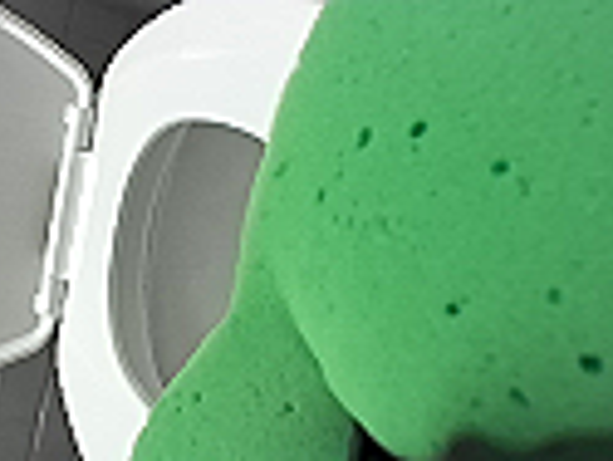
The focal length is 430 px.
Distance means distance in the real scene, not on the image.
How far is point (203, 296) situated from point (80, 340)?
0.127 m

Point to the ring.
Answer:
[183, 80]

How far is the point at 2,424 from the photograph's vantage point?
750 millimetres

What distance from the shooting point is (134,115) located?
38.7 centimetres

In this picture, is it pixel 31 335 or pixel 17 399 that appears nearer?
pixel 31 335

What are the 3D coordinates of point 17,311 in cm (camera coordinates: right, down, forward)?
(-28.3, 8.0, 43.5)

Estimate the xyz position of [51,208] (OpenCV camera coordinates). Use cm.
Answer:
(-24.9, -2.2, 43.4)

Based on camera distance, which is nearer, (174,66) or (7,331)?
(174,66)

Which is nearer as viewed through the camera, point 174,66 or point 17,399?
point 174,66

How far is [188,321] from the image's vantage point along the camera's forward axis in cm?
46.8

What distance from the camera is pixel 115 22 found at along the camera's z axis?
660 millimetres

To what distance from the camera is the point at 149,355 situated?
0.412m

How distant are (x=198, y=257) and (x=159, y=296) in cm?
6.0

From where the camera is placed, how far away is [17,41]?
1.364 ft

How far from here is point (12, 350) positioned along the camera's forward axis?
0.427m

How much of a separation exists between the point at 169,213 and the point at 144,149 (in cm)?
8.8

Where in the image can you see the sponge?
(507, 223)

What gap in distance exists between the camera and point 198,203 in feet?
1.550

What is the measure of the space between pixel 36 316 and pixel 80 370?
3.79 inches
